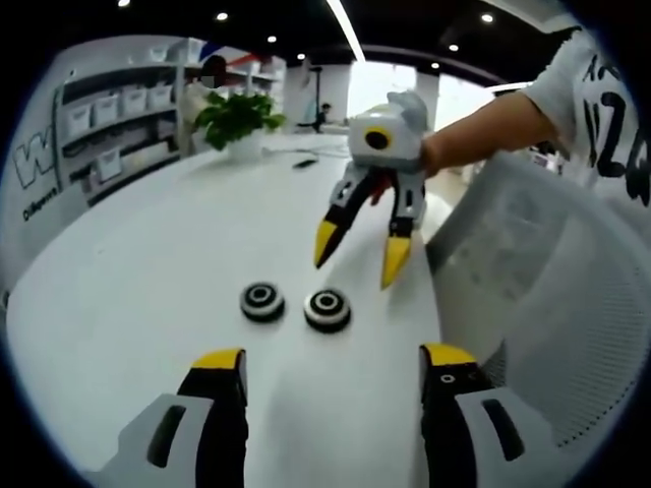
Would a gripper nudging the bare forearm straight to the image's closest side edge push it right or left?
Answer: Right.
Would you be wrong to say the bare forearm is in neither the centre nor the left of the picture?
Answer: No.
